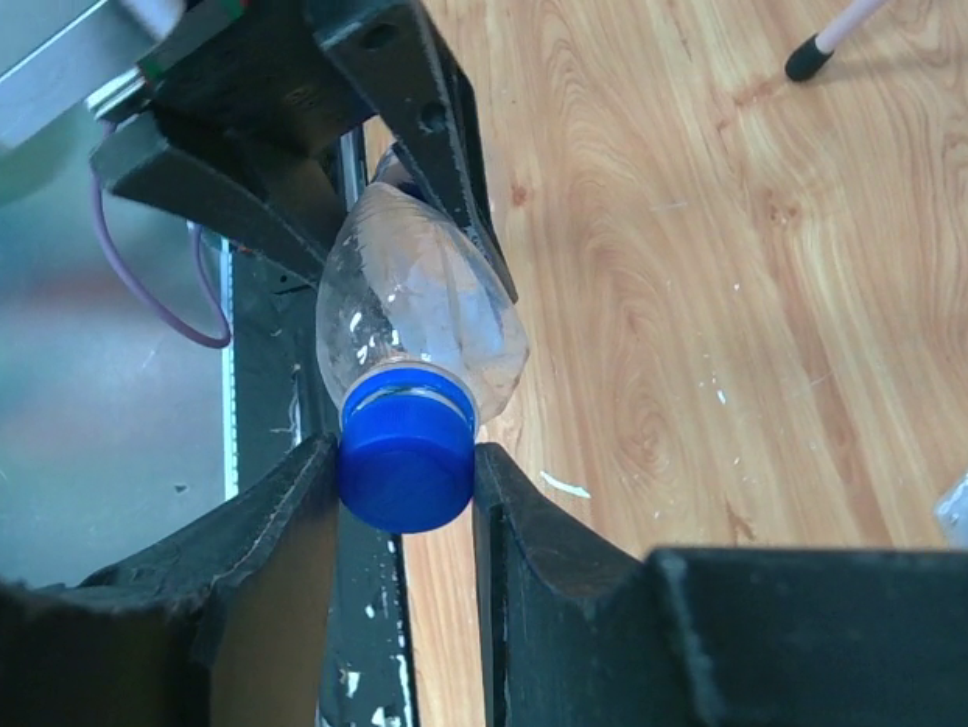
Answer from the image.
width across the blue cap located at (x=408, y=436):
27 mm
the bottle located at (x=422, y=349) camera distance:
158 mm
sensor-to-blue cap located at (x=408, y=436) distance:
130 mm
